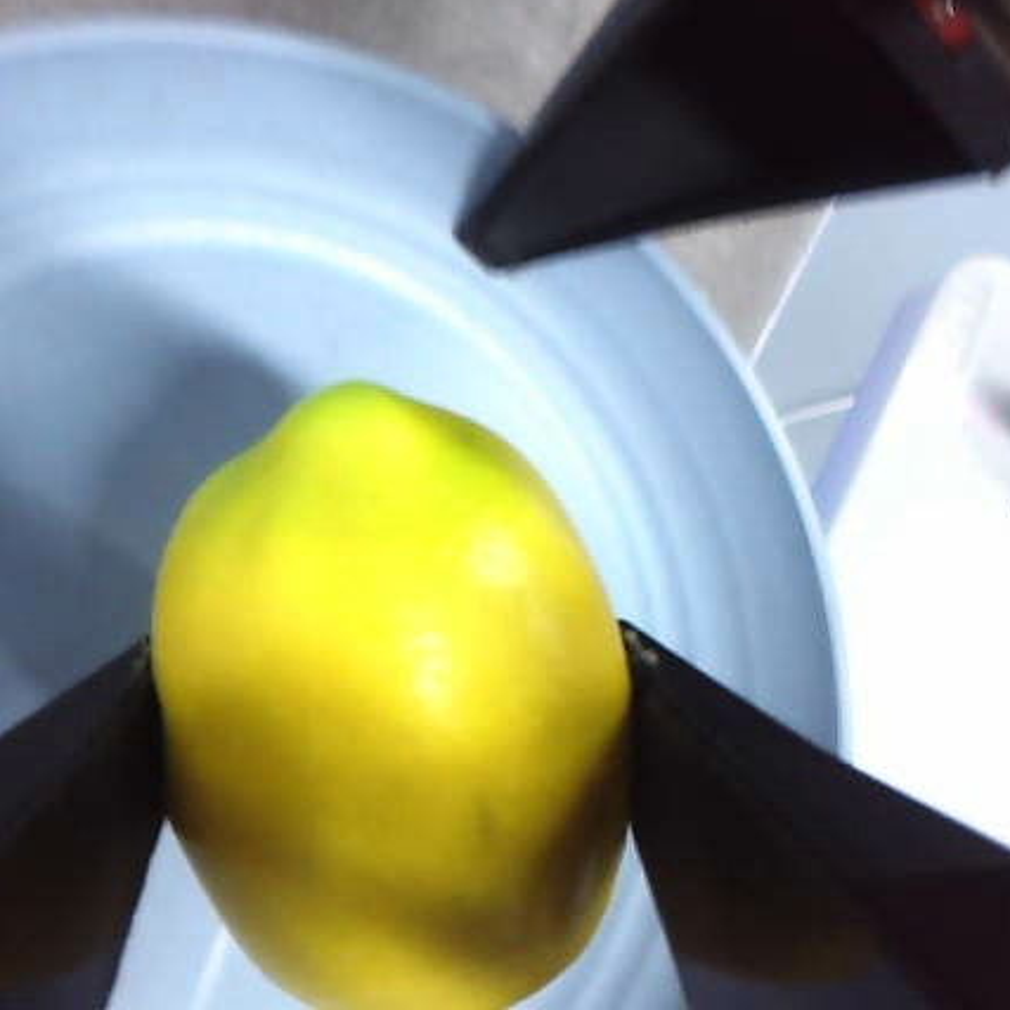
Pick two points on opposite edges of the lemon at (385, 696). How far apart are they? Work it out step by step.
Physical size ≈ 4.9 cm
Edge pixels: (159, 696), (627, 696)
Size in pixels = 627 − 159 = 468 px
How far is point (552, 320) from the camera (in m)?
0.21
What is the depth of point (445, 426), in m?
0.12
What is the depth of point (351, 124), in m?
0.18
